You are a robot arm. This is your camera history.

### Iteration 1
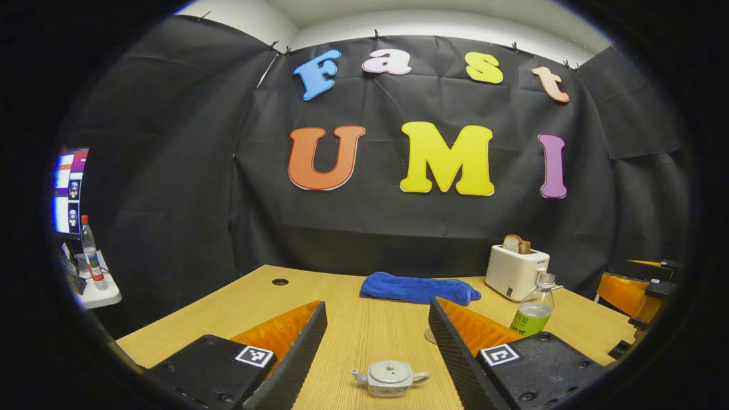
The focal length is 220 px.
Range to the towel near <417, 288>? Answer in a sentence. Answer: The towel near <417, 288> appears at a camera distance of 0.562 meters.
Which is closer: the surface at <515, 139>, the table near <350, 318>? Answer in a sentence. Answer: For the surface at <515, 139> versus the table near <350, 318>, closer to the camera is the table near <350, 318>.
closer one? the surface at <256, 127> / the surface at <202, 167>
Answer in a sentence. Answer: For the surface at <256, 127> versus the surface at <202, 167>, closer to the camera is the surface at <202, 167>.
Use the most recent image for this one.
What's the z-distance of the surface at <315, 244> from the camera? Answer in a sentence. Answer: The distance from the camera to the surface at <315, 244> is 0.761 meters.
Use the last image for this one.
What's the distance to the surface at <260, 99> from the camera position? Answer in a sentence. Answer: Seen from the camera, the surface at <260, 99> lies at a depth of 0.836 meters.

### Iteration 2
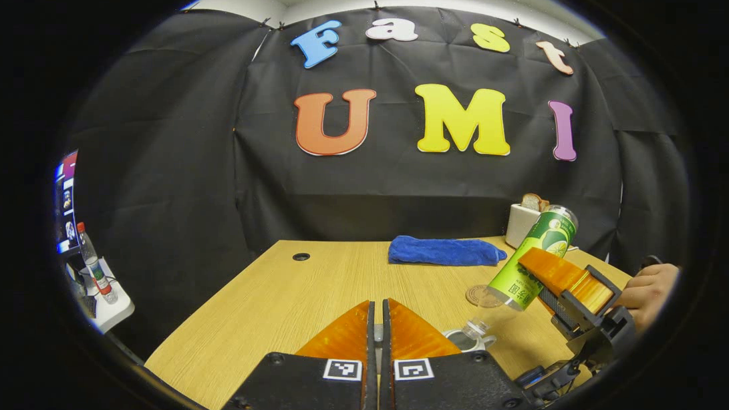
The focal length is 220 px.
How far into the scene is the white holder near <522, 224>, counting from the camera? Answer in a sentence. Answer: In this image, the depth of the white holder near <522, 224> is roughly 0.540 meters.
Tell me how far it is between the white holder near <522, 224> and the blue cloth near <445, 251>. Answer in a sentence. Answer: The vector from the white holder near <522, 224> to the blue cloth near <445, 251> has a length of 0.285 meters.
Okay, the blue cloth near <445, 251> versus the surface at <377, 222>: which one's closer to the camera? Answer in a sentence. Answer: Between the blue cloth near <445, 251> and the surface at <377, 222>, the one that comes first in depth is the blue cloth near <445, 251>.
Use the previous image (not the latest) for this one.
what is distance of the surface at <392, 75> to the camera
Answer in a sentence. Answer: The surface at <392, 75> appears at a camera distance of 0.768 meters.
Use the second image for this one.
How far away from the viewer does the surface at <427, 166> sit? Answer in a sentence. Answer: The surface at <427, 166> has a depth from the camera of 0.683 meters.
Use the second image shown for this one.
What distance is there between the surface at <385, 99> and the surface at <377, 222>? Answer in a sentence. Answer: A string stretched from the surface at <385, 99> to the surface at <377, 222> would measure 0.505 meters.
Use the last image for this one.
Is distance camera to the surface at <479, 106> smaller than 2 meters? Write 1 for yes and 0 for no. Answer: 1
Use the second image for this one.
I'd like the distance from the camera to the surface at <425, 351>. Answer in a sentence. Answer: From where the picture was taken, the surface at <425, 351> is about 0.073 meters away.
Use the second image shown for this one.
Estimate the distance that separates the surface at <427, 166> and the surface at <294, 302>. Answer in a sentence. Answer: The direct distance between the surface at <427, 166> and the surface at <294, 302> works out to 0.598 meters.
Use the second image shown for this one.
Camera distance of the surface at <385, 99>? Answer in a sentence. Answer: From the look of it, the surface at <385, 99> is 0.684 meters from the camera.
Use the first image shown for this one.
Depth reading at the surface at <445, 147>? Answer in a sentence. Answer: From where the picture was taken, the surface at <445, 147> is about 0.706 meters away.
